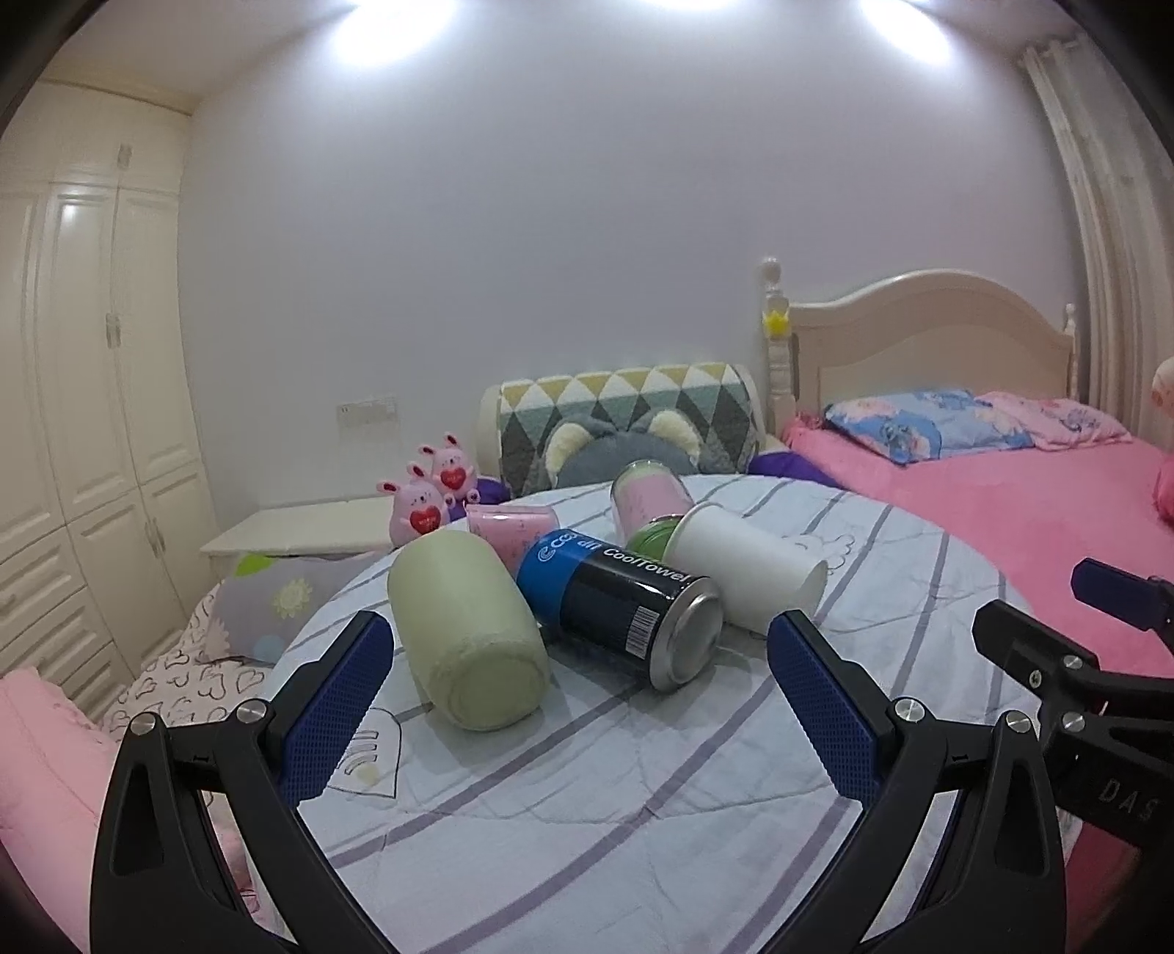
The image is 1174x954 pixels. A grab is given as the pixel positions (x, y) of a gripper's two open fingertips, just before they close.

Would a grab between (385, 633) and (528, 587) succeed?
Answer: Yes

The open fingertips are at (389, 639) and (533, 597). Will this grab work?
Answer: Yes

